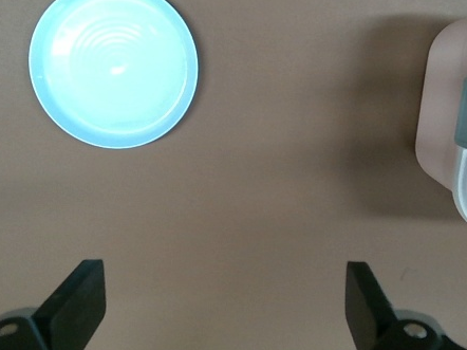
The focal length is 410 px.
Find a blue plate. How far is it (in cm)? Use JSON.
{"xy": [114, 58], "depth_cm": 46.6}
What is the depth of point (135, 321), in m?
0.534
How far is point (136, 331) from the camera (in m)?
0.536
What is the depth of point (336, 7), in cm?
48.0
